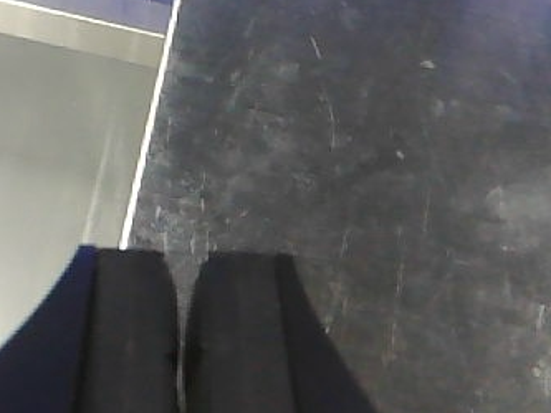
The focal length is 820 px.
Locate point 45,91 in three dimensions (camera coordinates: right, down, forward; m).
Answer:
(-0.342, -0.171, 1.186)

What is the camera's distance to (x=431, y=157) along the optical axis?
289 millimetres

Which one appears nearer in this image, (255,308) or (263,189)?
(255,308)

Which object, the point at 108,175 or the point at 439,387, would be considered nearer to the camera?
the point at 439,387

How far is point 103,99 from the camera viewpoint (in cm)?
120.3

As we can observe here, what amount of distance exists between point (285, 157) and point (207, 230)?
0.125ft

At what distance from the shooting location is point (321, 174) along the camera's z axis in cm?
27.7

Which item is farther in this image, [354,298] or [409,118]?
[409,118]

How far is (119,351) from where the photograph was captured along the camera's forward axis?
0.315 feet

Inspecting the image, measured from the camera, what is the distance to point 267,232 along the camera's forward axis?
264 mm

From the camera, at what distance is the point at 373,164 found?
0.28 metres

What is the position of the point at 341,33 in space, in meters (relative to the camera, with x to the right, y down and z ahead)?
(0.024, -0.064, 0.303)

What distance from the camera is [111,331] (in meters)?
0.10

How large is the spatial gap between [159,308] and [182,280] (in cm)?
14.5

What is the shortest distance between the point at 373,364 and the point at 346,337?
0.41 inches

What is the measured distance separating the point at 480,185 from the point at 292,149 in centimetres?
6.4

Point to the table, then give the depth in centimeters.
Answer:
(447, 99), 30.1 centimeters

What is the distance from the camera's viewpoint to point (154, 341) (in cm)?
9.9
